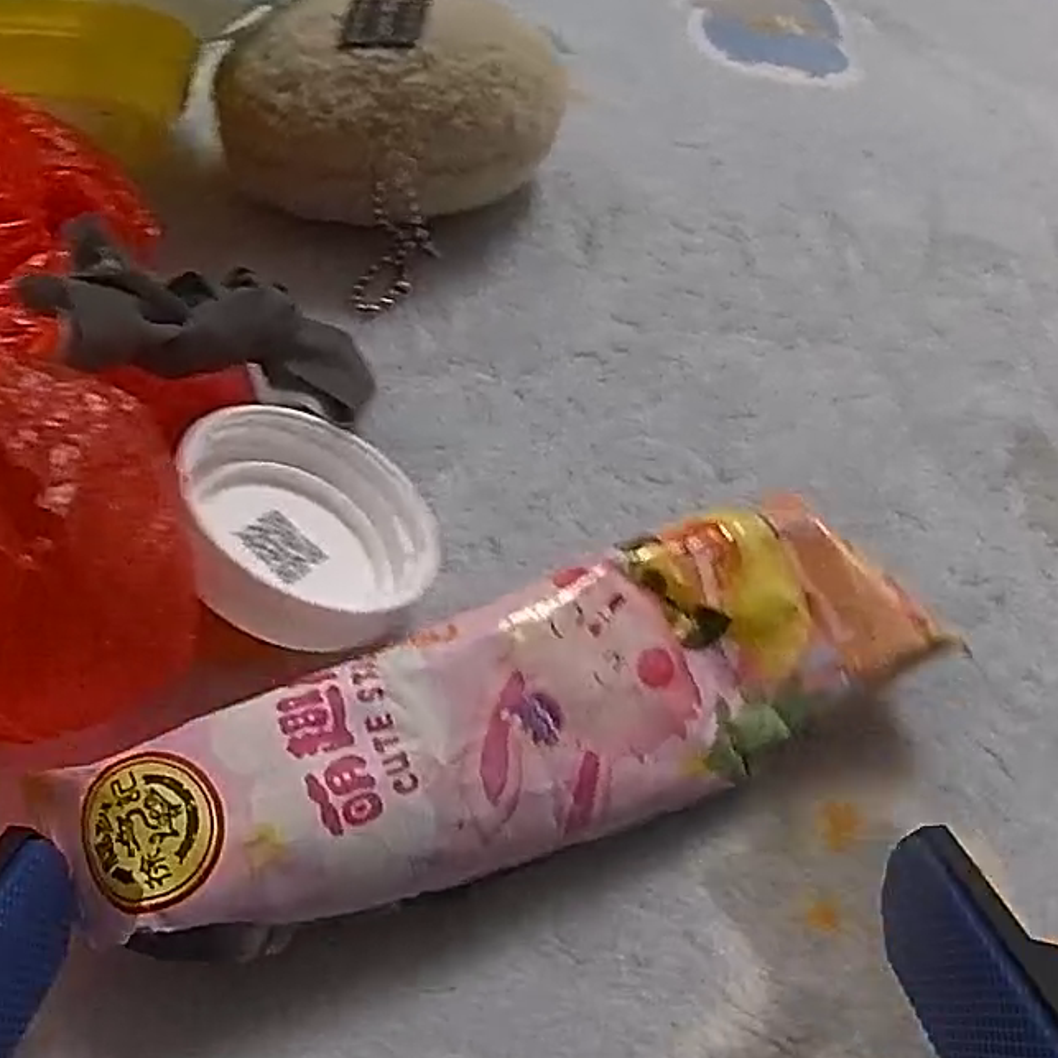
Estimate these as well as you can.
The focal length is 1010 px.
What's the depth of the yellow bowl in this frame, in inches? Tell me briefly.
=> From where the picture was taken, the yellow bowl is about 7 inches away.
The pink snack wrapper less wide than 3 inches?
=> Yep.
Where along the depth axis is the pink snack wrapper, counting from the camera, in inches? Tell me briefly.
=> Measured from the camera, the pink snack wrapper is 5 inches away.
